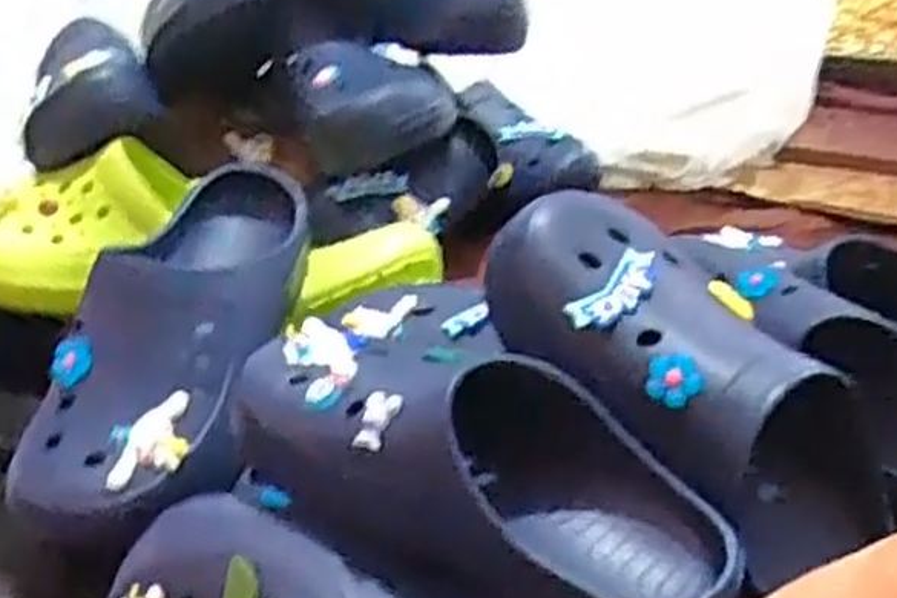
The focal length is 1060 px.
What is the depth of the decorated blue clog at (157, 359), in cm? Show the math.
Edges: (243, 166), (90, 552)
Actual size ≈ 24.7 cm
Apparent size = √((243 - 90)² + (552 - 166)²) = 415 px
Depth = focal length × actual size / apparent size = 1060 × 24.7 / 415 = 63.1 cm
